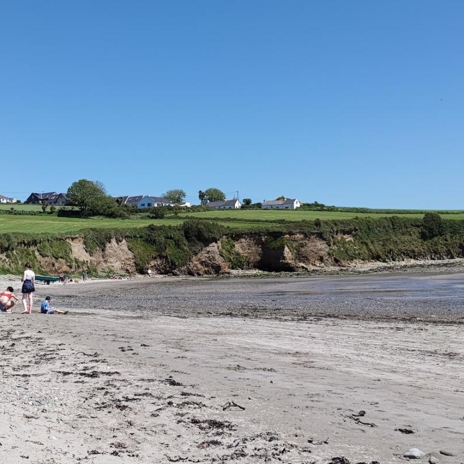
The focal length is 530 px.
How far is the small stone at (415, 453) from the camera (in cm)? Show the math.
Opposite edges: (402, 454), (425, 454)
Physical size ≈ 27.6 cm
Size in the image = 425 - 402 = 23 px
Distance from the camera = focal length × physical size / size in the image = 530 × 27.6 / 23 = 636.0 cm
